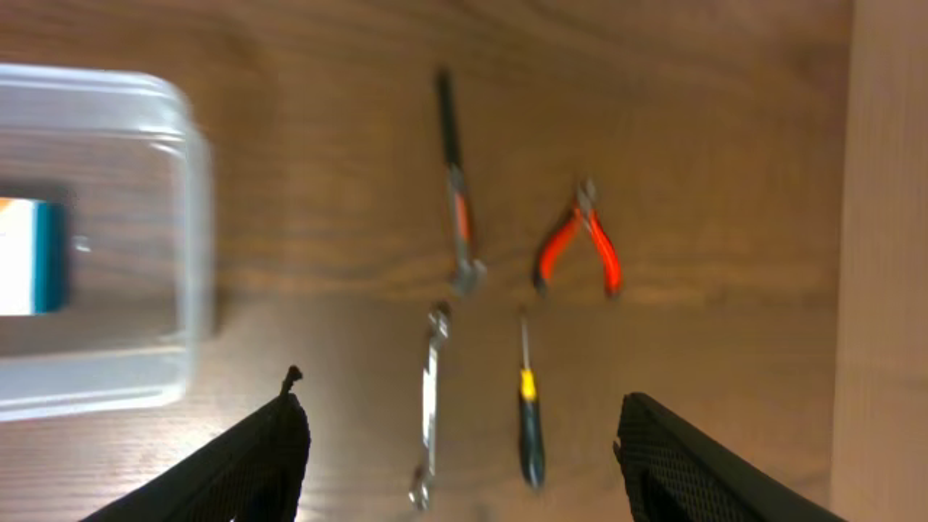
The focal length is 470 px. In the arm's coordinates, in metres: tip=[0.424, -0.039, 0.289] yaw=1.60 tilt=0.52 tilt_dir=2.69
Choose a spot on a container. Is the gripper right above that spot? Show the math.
Container: pixel (105, 152)
Where the gripper would land: (367, 312)
Gap right in the picture ≈ -0.190 m
Gap up in the picture ≈ 0.120 m
Picture right, in the arm's axes = (cos(yaw), sin(yaw)) = (cos(1.60), sin(1.60)) = (-0.029, 1.000)
Picture up, in the arm's axes = (-sin(yaw), cos(yaw)) = (-1.000, -0.029)
Move = gap right * picture right + gap up * picture up = -0.190 * (-0.029, 1.000) + 0.120 * (-1.000, -0.029) = (-0.114, -0.193) m
Target = tip + move = (0.424, -0.039) + (-0.114, -0.193) = (0.310, -0.232) m
Length of the move = sqrt((-0.114)^2 + (-0.193)^2) = 0.224 m
Lined up (within 0.02 m)? 0.224 >= 0.02, so no
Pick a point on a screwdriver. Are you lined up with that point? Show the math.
Screwdriver: pixel (529, 413)
Where the gripper would land: (367, 312)
Gap right in the picture ≈ 0.138 m
Gap up in the picture ≈ -0.089 m
Picture right, in the arm's axes = (cos(yaw), sin(yaw)) = (cos(1.60), sin(1.60)) = (-0.029, 1.000)
Picture up, in the arm's axes = (-sin(yaw), cos(yaw)) = (-1.000, -0.029)
Move = gap right * picture right + gap up * picture up = 0.138 * (-0.029, 1.000) + (-0.089) * (-1.000, -0.029) = (0.085, 0.141) m
Target = tip + move = (0.424, -0.039) + (0.085, 0.141) = (0.509, 0.102) m
Length of the move = sqrt(0.085^2 + 0.141^2) = 0.165 m
Lined up (within 0.02 m)? 0.165 >= 0.02, so no
